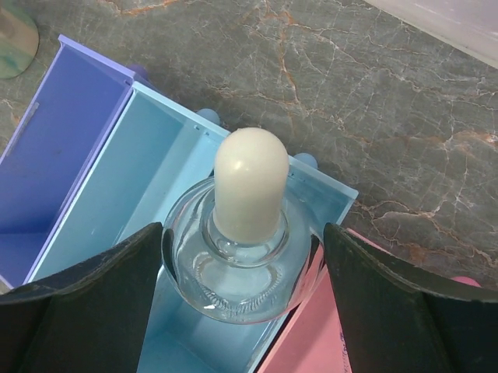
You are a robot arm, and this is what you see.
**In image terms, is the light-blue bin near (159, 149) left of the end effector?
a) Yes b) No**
a)

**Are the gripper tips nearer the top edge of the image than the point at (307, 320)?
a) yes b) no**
a)

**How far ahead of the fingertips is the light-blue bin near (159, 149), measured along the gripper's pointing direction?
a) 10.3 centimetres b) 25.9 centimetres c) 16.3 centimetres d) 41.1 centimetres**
a)

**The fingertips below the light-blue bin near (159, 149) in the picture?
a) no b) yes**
b)

